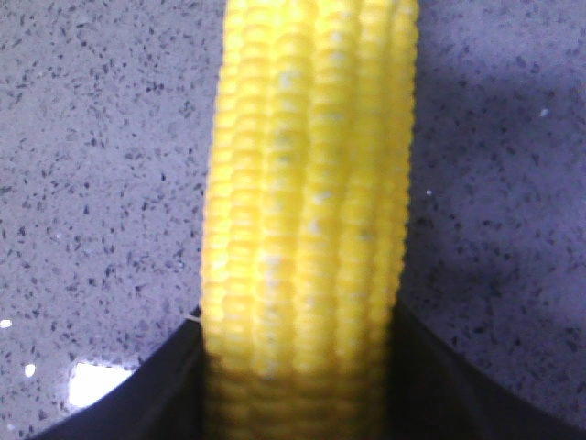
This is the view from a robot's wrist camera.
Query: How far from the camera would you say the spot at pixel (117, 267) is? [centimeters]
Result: 14.1
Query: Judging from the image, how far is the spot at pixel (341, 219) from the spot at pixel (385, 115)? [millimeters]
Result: 24
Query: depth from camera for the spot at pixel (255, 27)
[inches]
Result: 3.6
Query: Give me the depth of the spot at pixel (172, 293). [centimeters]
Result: 13.8
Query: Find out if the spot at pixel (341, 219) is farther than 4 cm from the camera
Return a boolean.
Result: True
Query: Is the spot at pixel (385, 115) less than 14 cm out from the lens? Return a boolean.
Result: True
